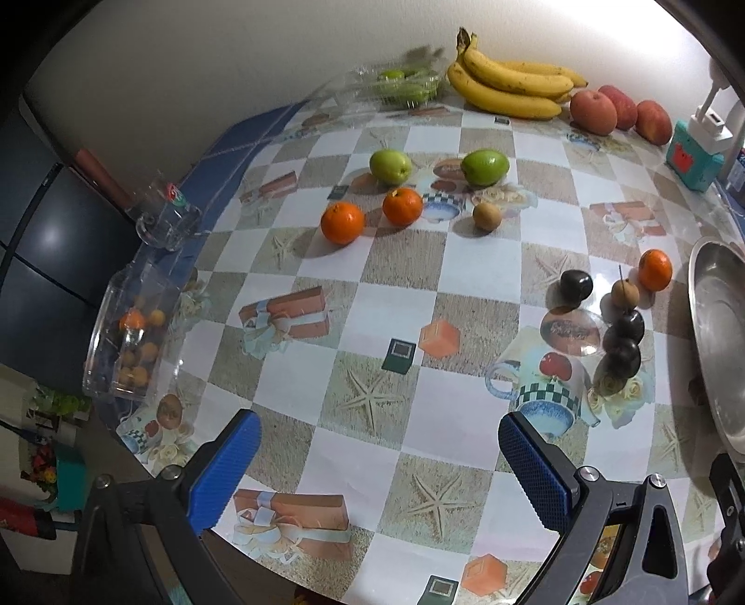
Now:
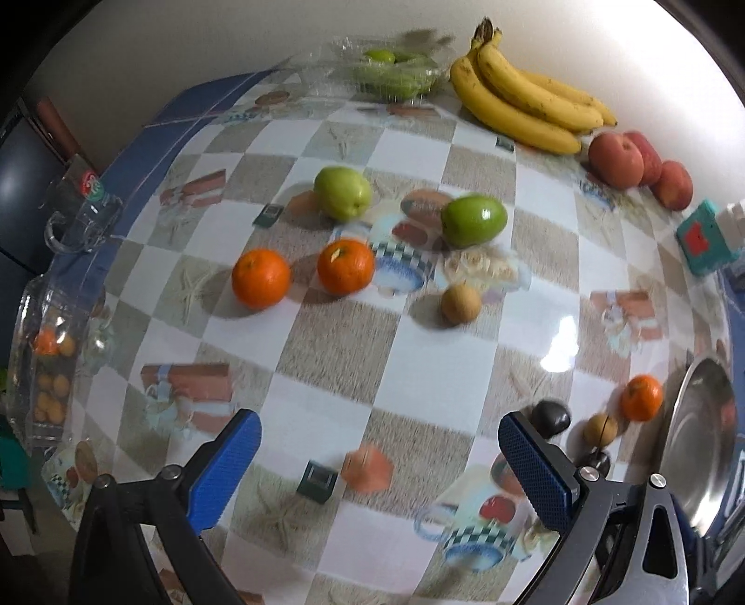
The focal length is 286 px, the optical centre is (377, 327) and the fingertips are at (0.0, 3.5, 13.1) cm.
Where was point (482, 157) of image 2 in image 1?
[486, 131]
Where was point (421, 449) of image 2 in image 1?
[479, 317]
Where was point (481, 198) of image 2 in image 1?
[487, 150]
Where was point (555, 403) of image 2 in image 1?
[577, 270]
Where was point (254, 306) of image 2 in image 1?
[340, 239]
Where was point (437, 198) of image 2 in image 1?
[458, 162]
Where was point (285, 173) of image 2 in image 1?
[344, 165]
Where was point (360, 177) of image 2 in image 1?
[401, 154]
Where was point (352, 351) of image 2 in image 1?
[416, 258]
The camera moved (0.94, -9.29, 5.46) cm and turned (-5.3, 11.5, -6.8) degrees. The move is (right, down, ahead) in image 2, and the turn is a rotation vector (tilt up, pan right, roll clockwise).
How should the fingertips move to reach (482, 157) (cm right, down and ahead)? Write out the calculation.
Same point in image 1: (486, 131)
Lens distortion: too large to triangulate
Depth ≈ 22.3 cm
Right of the camera ≈ 10.0 cm
Down from the camera ≈ -16.1 cm
From the fingertips = (right, down, depth) - fingertips = (10.0, -16.1, 22.3) - (0.0, 3.5, 13.1) = (10.0, -19.6, 9.2) cm
Is that point where the fingertips would close? no
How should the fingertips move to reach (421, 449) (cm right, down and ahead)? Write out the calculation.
Same point in image 1: (479, 317)
Lens distortion: small
Corrected for the turn = (479, 317) rotated by (5.3, -11.5, 6.8) degrees = (420, 300)
Parallax in y = 300 - 449 = -149 px
Pixels from centre = 300 - 327 = -27 px
Depth = (focal length · move down - pixels from centre · move ahead) / parallax = (286 · (-9.29) - (-27) · 5.46) / (-149) = (-2656.94 - (-147.42)) / (-149) = -2509.52 / (-149) = 16.8 cm
Right of the camera ≈ 2.8 cm
Down from the camera ≈ 7.7 cm
From the fingertips = (right, down, depth) - fingertips = (2.8, 7.7, 16.8) - (0.0, 3.5, 13.1) = (2.8, 4.2, 3.7) cm
Is that point where the fingertips would close? no
